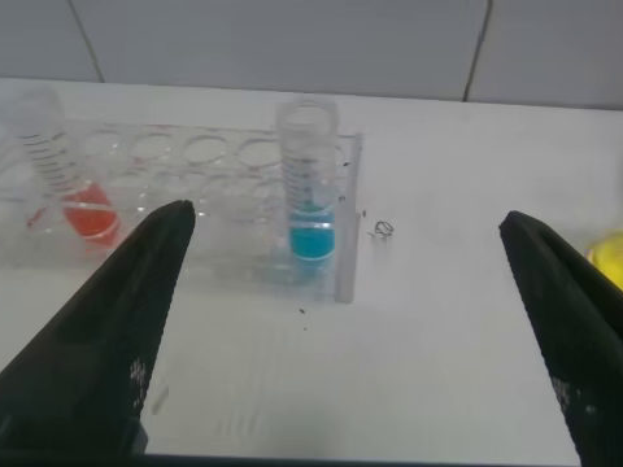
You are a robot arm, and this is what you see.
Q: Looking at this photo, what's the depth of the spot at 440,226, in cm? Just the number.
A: 31.8
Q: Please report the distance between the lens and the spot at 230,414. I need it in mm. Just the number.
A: 227
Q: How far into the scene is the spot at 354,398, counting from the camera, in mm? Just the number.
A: 231
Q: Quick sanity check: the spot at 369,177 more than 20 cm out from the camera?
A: Yes.
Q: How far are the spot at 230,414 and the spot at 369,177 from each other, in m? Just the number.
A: 0.218
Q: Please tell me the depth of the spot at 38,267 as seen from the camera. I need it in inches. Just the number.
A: 11.8
